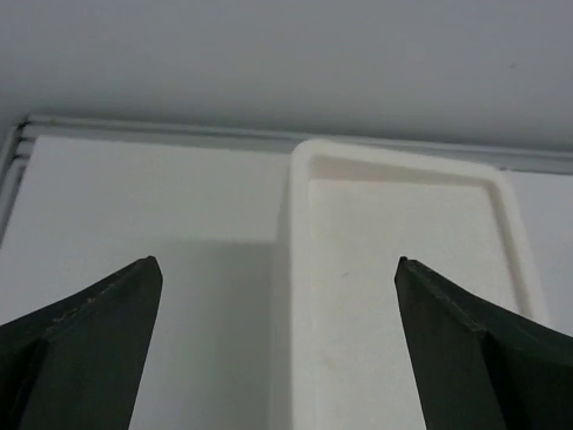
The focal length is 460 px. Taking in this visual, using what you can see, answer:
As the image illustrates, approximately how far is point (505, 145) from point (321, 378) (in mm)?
596

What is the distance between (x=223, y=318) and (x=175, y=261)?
97 millimetres

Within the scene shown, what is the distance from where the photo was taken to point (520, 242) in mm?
366

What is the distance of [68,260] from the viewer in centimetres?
57.7

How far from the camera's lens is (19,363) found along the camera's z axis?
77mm

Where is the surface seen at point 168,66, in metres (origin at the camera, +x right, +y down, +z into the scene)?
(-0.157, -0.198, 0.614)

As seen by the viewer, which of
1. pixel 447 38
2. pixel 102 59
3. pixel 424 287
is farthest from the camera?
pixel 102 59

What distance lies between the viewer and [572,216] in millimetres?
668

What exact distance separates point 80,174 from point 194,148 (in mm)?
157

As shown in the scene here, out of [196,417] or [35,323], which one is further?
[196,417]

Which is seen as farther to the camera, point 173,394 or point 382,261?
point 173,394

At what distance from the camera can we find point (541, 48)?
1.875 feet

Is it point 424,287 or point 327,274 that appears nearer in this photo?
point 424,287

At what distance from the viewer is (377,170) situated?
379mm

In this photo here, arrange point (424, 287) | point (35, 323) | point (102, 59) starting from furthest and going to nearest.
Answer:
point (102, 59) > point (424, 287) > point (35, 323)

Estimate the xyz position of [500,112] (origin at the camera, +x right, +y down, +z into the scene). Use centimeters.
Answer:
(32.3, -15.5, 68.0)

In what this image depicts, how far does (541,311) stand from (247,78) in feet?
1.516

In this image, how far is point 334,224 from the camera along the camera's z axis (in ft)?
1.196

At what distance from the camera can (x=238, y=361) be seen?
1.775 ft

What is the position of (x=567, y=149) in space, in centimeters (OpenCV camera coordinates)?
(47.4, -11.0, 75.7)

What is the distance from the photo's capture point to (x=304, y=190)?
34.5 cm

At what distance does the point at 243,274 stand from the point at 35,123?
39.7cm

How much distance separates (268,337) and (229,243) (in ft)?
0.431
